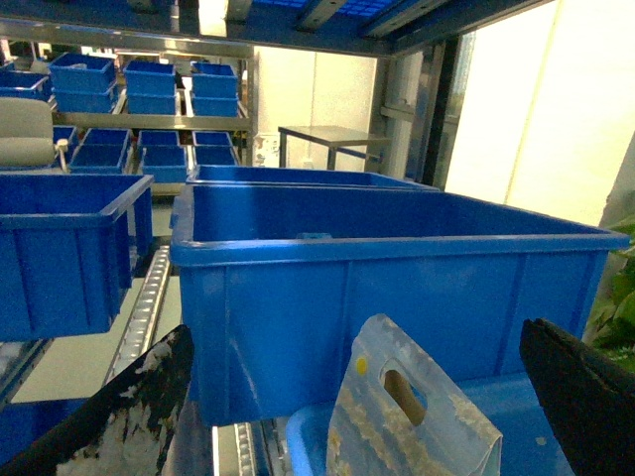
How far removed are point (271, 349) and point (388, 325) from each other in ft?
0.401

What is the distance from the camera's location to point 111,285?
56.2cm

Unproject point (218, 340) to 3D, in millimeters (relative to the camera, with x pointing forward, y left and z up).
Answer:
(321, 86, -77)

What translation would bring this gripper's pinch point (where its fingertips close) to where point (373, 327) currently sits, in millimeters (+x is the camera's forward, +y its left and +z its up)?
(168, -23, -33)

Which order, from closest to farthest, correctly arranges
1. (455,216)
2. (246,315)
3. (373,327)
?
(373,327)
(246,315)
(455,216)

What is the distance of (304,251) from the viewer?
1.022 ft

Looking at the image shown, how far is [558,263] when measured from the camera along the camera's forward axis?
16.42 inches

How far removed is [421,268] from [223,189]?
1.226ft

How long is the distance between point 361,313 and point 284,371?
8.5 cm

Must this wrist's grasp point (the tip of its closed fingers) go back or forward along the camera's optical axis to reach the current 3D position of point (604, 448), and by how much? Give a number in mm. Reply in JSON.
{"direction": "back", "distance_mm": 24}

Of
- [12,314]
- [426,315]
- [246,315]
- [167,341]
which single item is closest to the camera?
[167,341]

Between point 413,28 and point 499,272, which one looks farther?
point 413,28

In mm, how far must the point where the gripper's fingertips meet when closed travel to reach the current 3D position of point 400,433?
147

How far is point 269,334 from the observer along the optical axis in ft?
1.097

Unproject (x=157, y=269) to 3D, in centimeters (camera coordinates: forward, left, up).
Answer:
(82.1, 34.7, -5.1)

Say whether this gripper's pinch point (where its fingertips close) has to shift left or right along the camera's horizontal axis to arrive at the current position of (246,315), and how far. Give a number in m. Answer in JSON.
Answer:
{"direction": "left", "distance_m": 0.073}

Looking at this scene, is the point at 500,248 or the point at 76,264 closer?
the point at 500,248

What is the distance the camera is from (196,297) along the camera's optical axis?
305 millimetres

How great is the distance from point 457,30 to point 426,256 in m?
0.560

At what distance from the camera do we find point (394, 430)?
0.729ft

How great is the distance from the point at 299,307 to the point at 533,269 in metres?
0.248

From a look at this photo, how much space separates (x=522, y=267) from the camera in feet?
1.313

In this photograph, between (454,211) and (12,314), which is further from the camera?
(454,211)

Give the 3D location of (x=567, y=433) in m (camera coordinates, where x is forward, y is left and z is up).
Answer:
(0.087, -0.053, -0.042)

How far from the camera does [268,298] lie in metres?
0.323

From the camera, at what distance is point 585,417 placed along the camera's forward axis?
3.16 inches

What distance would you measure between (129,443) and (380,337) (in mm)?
200
